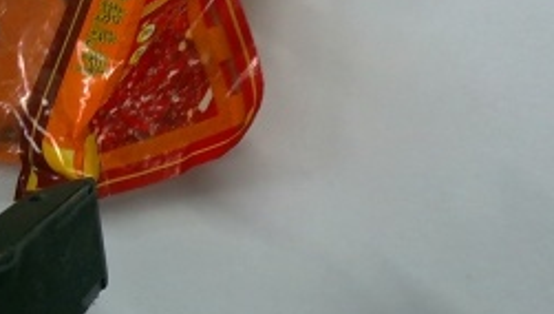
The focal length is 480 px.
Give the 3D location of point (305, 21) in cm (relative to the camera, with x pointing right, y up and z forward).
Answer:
(1.2, 5.7, 20.1)

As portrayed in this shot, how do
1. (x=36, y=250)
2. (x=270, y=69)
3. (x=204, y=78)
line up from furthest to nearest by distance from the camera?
(x=270, y=69)
(x=204, y=78)
(x=36, y=250)

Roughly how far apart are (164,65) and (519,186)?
0.118 m

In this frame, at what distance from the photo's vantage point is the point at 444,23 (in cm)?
19.4

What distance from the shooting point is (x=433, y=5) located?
0.655 feet

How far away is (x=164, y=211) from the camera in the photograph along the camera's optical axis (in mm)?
159

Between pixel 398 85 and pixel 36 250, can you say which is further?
pixel 398 85

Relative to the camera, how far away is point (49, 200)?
0.079m

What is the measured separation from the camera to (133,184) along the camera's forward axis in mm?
146

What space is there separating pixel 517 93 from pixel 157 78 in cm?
12.6

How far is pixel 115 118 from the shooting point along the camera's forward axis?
0.148 metres

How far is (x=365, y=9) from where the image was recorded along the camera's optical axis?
0.202 metres

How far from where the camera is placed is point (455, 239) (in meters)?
0.145

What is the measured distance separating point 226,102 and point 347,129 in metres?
0.050

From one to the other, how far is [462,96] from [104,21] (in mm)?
138

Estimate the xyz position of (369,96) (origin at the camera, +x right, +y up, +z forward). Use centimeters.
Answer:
(3.5, 2.2, 17.7)

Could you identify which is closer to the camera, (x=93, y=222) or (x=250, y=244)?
(x=93, y=222)

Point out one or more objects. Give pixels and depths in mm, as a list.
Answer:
- red packet (171, 67): 142 mm
